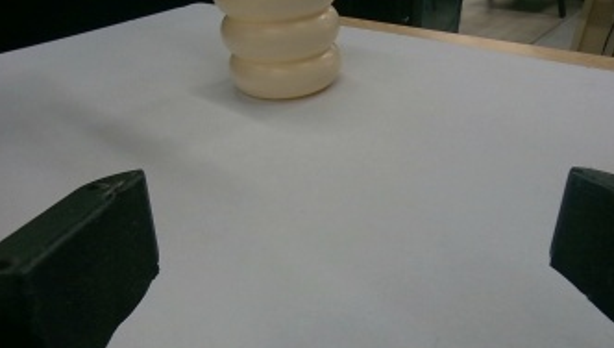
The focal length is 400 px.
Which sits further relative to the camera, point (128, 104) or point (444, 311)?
point (128, 104)

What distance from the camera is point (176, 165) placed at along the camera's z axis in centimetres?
28.0

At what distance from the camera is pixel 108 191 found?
79 mm

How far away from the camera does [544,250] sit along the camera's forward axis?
0.184 metres

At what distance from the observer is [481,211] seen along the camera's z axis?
212mm

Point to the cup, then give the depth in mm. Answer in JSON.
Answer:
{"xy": [280, 34], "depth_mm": 319}

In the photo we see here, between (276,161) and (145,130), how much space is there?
0.125 m

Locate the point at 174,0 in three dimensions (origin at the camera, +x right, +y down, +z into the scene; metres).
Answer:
(-0.266, -0.348, 0.835)

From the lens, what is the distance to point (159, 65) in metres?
0.455

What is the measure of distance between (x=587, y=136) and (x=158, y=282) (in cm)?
27.9

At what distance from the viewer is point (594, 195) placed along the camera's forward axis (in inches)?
3.02

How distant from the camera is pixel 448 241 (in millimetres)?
196

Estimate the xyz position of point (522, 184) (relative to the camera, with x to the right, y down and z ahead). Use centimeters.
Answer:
(12.5, 0.6, 22.7)

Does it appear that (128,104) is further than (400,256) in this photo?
Yes

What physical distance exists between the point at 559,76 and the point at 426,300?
11.17 inches

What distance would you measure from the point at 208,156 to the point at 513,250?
0.662 ft

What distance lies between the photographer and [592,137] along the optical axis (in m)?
0.260

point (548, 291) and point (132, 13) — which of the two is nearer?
point (548, 291)
